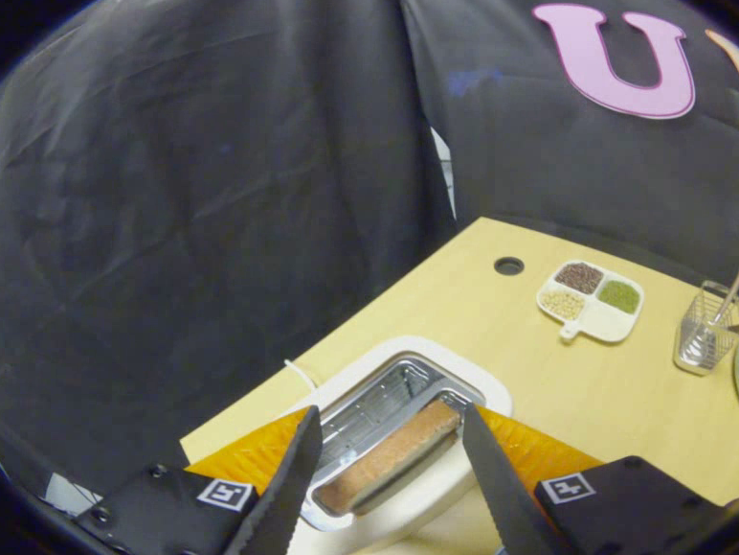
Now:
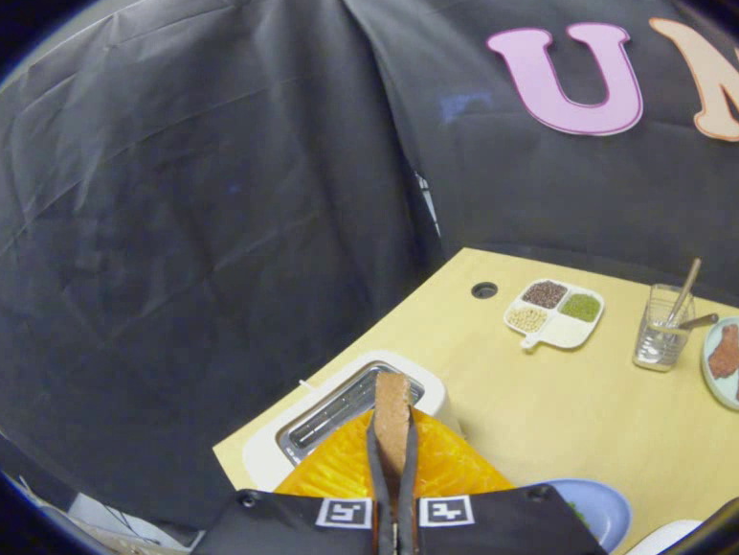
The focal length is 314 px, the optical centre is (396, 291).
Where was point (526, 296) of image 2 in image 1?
[559, 277]
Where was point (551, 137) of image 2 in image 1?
[593, 112]
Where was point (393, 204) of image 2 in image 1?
[406, 162]
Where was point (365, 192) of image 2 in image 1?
[376, 145]
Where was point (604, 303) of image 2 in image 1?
[643, 294]
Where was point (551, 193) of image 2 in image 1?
[588, 167]
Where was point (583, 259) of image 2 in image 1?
[613, 244]
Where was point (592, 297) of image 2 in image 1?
[630, 286]
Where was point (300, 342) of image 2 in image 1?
[285, 312]
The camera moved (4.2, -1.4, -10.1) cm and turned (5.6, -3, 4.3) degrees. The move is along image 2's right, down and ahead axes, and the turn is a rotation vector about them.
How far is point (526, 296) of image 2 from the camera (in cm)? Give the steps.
Match in image 1: (559, 277)
Lens distortion: too large to triangulate
Estimated depth ≈ 53.6 cm
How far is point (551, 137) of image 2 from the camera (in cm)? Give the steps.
Match in image 1: (593, 112)
Lens distortion: too large to triangulate
Estimated depth ≈ 51.2 cm
